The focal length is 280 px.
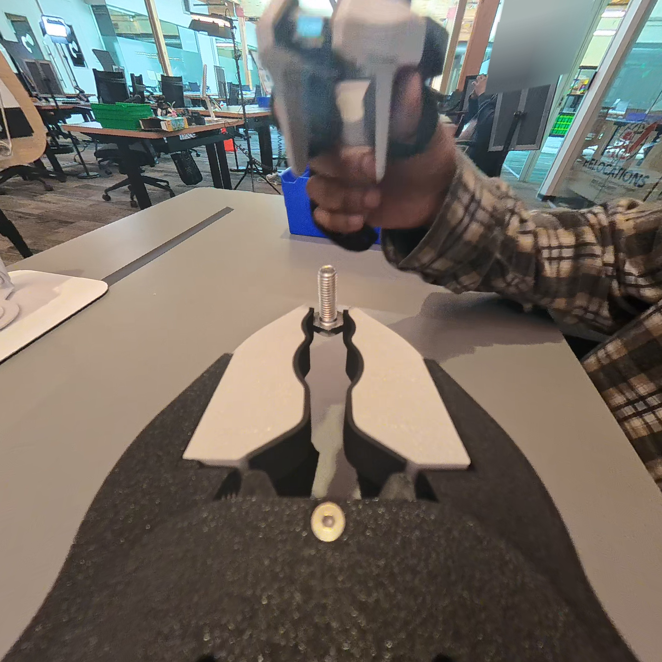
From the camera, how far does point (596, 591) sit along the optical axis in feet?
0.51

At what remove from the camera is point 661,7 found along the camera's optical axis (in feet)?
7.63

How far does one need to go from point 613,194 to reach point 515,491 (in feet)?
12.78

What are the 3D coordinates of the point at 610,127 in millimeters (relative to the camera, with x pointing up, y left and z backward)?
(1997, -2744, -2724)

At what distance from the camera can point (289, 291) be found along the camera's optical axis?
382 mm

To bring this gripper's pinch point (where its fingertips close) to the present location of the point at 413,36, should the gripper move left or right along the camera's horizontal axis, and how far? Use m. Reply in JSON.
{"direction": "right", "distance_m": 0.032}

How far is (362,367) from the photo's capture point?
0.297ft

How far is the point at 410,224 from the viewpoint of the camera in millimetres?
230

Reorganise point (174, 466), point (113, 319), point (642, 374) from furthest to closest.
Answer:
1. point (113, 319)
2. point (642, 374)
3. point (174, 466)

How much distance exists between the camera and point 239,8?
493.2 centimetres

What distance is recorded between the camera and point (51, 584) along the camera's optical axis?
0.15m

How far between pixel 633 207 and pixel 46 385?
59.7 centimetres

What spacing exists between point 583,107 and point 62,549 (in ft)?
15.59

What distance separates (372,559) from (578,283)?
1.193ft

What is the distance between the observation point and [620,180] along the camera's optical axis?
2557mm

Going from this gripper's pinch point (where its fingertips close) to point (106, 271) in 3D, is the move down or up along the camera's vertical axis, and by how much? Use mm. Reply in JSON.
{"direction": "up", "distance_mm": 77}

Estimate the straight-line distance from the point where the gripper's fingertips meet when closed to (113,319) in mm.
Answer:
310

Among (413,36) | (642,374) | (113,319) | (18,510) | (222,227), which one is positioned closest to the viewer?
(413,36)

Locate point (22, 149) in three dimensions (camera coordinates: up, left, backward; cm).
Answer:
(19.4, 33.0, -29.8)

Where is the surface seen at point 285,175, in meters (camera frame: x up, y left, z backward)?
(0.270, 0.079, -0.482)

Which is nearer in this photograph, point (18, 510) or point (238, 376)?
point (238, 376)

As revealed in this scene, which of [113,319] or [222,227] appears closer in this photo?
[113,319]

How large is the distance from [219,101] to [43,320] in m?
4.74

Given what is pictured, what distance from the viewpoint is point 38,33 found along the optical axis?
4032mm

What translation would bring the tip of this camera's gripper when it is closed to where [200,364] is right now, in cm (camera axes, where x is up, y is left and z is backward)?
(-4.3, 12.9, -13.1)

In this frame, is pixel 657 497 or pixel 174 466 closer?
pixel 174 466

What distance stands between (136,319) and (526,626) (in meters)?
0.39
